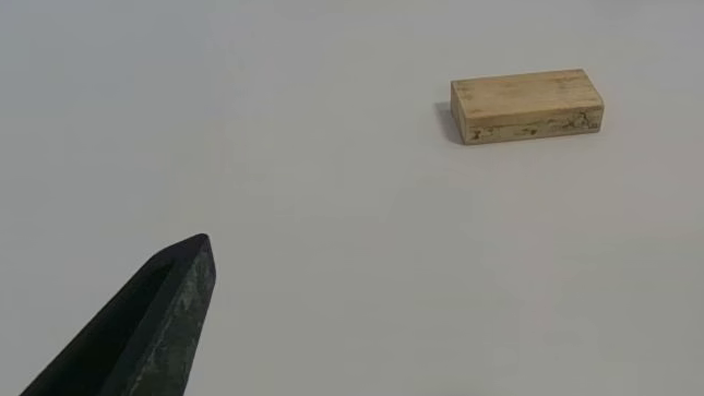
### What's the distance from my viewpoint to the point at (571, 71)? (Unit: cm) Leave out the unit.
30.8

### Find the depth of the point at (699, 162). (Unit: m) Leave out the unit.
0.280

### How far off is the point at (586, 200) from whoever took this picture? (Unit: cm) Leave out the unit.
26.6

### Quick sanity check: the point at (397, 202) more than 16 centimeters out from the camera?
Yes.

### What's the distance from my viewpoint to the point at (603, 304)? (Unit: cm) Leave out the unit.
22.3

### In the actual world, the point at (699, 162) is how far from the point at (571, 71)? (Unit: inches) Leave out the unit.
2.6

